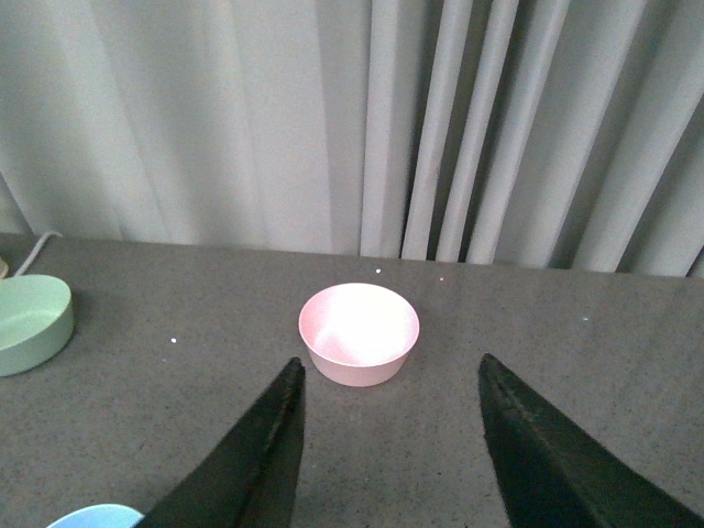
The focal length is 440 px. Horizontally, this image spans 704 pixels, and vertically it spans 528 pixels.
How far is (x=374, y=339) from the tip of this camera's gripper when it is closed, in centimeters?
38.0

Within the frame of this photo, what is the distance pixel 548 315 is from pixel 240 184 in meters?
0.426

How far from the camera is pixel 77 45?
0.479 meters

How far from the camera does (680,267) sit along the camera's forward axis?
0.595 meters

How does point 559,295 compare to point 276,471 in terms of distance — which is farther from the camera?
point 559,295

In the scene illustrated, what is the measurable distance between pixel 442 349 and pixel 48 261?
53.7cm

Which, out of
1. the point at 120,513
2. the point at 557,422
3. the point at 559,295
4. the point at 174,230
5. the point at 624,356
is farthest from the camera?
the point at 174,230

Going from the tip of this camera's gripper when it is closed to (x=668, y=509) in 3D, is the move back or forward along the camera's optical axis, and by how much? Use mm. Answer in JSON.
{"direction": "back", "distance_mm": 42}

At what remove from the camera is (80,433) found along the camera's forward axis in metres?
0.379

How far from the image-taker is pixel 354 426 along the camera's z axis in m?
0.393

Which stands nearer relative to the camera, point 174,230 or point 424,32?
point 424,32

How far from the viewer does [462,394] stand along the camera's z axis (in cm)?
42.6

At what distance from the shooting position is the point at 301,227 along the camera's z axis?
0.605 meters

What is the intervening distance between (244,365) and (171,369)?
0.074m

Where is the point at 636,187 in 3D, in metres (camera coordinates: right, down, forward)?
(0.346, -0.100, 0.529)

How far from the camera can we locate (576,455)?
68mm

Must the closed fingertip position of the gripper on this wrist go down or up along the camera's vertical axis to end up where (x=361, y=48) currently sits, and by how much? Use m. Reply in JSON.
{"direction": "up", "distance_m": 0.255}

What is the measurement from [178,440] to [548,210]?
0.505 m

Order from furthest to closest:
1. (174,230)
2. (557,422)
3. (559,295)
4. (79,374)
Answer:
(174,230)
(559,295)
(79,374)
(557,422)

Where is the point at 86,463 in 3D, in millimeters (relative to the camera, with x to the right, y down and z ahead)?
(-219, 160, 357)

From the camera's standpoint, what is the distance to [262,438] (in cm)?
7.2

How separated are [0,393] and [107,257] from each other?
0.768 feet

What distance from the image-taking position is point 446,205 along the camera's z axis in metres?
0.573

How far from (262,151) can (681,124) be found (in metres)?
0.471

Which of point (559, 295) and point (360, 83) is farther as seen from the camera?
point (559, 295)

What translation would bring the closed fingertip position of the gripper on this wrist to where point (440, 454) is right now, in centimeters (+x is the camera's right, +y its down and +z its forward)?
(6.7, 13.6, 27.1)

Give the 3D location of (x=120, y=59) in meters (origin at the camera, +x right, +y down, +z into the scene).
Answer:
(-0.256, -0.231, 0.479)
